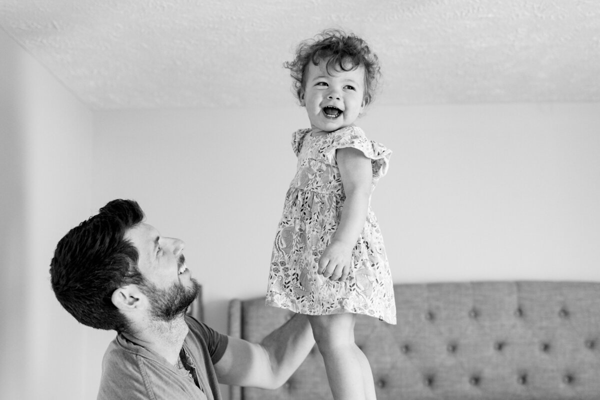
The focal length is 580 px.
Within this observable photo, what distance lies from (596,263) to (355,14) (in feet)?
5.57

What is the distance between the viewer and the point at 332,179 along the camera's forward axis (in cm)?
131

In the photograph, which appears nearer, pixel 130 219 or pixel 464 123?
pixel 130 219

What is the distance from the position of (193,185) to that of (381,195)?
0.82m

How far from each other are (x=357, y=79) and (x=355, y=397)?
2.33ft

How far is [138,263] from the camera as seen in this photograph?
4.23 feet

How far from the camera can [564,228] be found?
2.57m

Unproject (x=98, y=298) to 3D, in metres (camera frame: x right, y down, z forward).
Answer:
(-0.43, 0.21, 1.25)

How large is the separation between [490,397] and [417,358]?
34 cm

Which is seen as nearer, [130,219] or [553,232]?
[130,219]

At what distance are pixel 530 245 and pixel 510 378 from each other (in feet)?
1.87

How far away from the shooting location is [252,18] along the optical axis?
1.59 meters

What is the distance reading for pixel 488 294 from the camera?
2459mm

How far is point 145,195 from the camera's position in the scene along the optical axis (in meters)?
2.53

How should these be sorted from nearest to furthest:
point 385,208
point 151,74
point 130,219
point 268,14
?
1. point 130,219
2. point 268,14
3. point 151,74
4. point 385,208

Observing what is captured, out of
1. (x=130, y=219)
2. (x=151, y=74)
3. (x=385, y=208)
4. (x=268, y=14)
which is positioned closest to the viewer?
(x=130, y=219)

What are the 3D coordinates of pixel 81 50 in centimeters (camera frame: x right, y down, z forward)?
(-67, -46, 179)

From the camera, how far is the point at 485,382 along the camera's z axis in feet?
7.92

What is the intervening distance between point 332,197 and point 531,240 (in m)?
1.57

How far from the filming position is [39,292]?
1.86 m

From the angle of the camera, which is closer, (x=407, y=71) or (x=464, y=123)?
(x=407, y=71)

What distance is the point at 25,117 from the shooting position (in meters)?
1.76

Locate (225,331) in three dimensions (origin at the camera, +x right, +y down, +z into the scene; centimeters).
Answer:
(-31, 55, 246)
